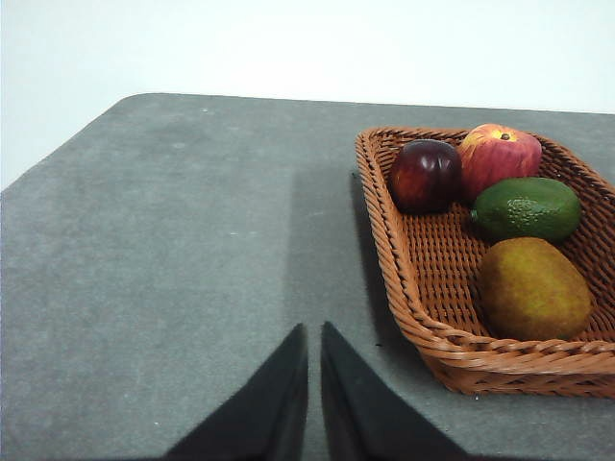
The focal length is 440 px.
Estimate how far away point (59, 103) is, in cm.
69.7
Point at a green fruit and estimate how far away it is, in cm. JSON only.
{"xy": [527, 208], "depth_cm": 32.7}
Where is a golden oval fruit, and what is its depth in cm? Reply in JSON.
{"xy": [533, 288], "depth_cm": 24.8}
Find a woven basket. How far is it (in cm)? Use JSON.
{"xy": [423, 331], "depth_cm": 20.3}
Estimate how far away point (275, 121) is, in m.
0.623
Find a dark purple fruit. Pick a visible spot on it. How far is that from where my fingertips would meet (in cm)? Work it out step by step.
Where the fingertips would meet: at (318, 336), depth: about 12.3 cm
Dark purple fruit: at (425, 175), depth: about 36.5 cm
Ahead = object depth - fingertip depth = 36.5 - 12.3 = 24.2 cm
Right of the fingertips: about 9.1 cm
Down from the fingertips: about -7.7 cm
Total distance = sqrt(ahead^2 + right^2 + down^2) = sqrt(24.2^2 + 9.1^2 + (-7.7)^2) = 27.0 cm
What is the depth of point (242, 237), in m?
0.370
